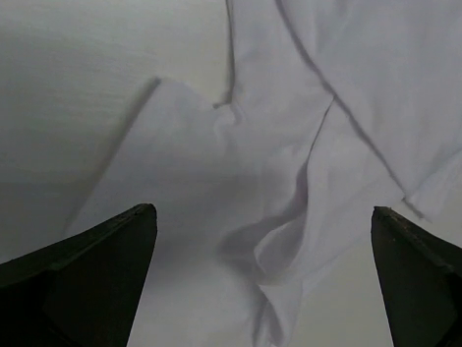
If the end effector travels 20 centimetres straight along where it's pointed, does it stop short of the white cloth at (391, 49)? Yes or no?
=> No
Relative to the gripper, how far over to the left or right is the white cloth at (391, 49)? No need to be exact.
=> It's 3 inches right.
